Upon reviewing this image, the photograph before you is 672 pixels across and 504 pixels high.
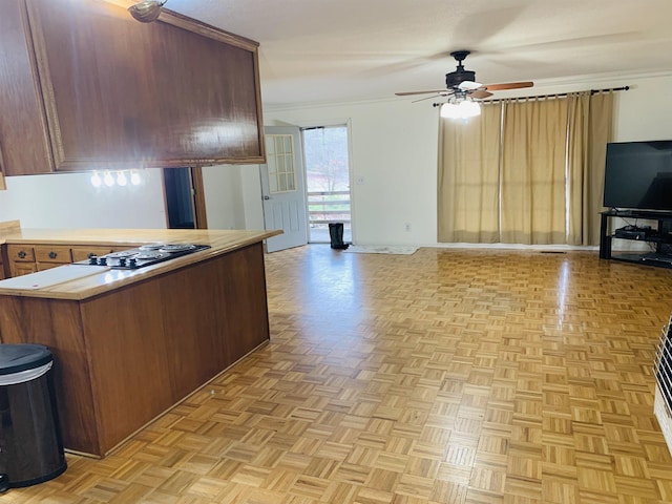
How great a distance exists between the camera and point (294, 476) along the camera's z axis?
2053 mm

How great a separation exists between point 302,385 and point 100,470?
3.72 feet

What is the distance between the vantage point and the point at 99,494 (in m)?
1.98

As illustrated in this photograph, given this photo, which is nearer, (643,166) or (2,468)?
(2,468)

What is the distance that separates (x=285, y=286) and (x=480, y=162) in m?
3.15

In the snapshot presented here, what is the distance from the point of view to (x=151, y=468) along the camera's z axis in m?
2.14

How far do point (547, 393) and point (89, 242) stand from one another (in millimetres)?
3160

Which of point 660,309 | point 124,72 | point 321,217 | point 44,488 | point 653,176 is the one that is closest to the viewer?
point 44,488

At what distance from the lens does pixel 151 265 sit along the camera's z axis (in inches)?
100

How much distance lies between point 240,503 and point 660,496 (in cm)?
160

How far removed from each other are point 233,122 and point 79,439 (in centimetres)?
214

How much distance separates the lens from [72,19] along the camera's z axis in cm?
217

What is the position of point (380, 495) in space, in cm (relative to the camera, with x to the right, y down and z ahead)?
(18, 96, 190)

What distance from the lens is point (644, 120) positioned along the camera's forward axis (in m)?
5.70

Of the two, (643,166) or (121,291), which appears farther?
(643,166)

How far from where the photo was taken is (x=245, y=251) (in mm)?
3338

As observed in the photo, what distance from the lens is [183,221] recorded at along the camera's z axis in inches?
282

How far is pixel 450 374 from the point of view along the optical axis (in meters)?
2.93

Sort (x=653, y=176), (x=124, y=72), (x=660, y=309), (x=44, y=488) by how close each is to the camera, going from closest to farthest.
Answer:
(x=44, y=488), (x=124, y=72), (x=660, y=309), (x=653, y=176)

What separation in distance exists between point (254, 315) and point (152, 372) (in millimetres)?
988

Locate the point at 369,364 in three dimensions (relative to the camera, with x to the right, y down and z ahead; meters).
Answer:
(0.21, 0.73, 3.11)

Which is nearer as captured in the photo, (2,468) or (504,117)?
(2,468)

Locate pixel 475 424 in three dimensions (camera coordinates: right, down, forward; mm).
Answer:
(684, 849, 2377)
